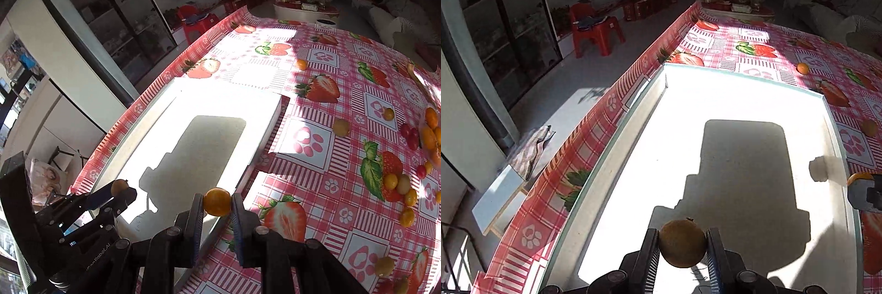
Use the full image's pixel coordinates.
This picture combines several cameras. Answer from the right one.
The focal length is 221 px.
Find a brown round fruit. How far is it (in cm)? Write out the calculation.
Position in the image: (682, 243)
Opposite edges: (683, 219), (683, 268)
Span in pixels = 268 - 219 = 49 px
Actual span: about 2.6 cm
Distance = focal length * actual span / span in pixels = 221 * 2.6 / 49 = 11.7 cm
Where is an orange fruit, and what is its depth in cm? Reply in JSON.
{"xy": [858, 177], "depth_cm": 11.5}
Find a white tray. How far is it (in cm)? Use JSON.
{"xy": [833, 135], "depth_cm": 18.8}
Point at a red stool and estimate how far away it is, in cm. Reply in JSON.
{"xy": [596, 29], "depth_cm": 147.9}
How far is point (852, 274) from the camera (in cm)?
11.3
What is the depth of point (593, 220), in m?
0.165
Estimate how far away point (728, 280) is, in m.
0.078
